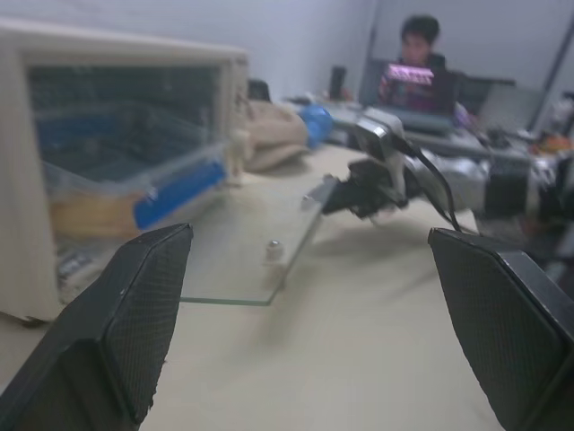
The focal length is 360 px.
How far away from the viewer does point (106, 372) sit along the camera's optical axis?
0.057m

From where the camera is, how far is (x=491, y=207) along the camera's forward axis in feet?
1.285

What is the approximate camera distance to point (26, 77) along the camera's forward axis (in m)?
0.187

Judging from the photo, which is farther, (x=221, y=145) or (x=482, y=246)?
(x=221, y=145)

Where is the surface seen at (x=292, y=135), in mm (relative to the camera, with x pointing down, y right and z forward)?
(-144, 10, 624)

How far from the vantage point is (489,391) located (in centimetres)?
7.3

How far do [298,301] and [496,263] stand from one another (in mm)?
249

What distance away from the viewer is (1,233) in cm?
21.6

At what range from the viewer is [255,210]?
0.461 m

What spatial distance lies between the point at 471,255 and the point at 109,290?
0.249 ft

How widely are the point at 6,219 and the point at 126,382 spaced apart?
0.206m

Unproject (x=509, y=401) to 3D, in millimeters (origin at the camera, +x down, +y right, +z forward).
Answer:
(36, 43, 67)

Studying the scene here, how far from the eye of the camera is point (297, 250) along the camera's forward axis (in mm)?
382

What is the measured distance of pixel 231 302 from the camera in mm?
296

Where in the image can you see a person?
[417, 63]

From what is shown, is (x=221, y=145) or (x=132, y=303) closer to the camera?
(x=132, y=303)

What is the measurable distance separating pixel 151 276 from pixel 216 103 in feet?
1.265

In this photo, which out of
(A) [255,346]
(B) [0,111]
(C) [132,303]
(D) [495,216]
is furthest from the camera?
(D) [495,216]
